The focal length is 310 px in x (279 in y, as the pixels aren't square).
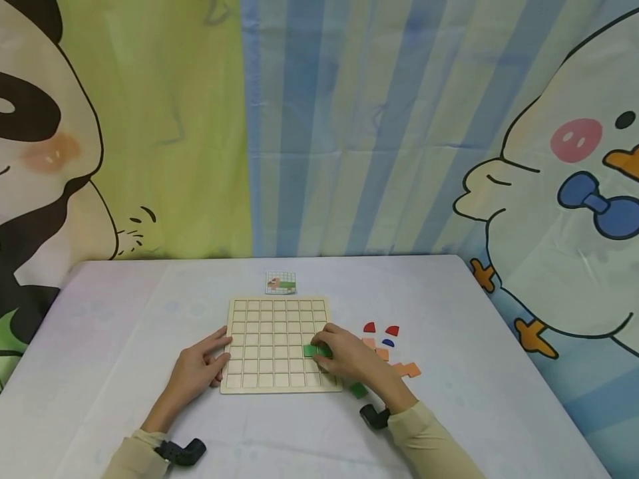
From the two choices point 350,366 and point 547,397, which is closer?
point 350,366

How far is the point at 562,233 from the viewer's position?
66.3 cm

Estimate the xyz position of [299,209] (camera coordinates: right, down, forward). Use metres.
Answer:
(-0.044, -0.075, 0.689)

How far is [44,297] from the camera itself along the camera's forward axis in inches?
23.02

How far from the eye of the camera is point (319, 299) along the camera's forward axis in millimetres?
722

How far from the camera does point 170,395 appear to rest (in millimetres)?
463

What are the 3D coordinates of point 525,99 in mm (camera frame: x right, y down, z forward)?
(378, -289, 626)

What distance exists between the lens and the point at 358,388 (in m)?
0.58

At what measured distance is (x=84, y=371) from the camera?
0.53 metres

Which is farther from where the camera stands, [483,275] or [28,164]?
[483,275]

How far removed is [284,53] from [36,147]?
1.455 ft

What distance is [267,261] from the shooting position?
2.668 feet

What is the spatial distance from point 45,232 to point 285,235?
19.34 inches

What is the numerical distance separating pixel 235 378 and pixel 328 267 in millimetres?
368

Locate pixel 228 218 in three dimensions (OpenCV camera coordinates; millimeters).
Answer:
(-208, -54, 693)

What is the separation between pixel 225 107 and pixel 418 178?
441 millimetres

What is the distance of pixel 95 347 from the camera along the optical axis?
55.8cm

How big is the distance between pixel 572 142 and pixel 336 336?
0.61 m

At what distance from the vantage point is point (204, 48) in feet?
1.46

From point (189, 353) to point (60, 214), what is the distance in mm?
410

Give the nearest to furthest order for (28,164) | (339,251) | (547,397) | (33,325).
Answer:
(28,164)
(33,325)
(547,397)
(339,251)

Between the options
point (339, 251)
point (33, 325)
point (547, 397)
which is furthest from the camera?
point (339, 251)
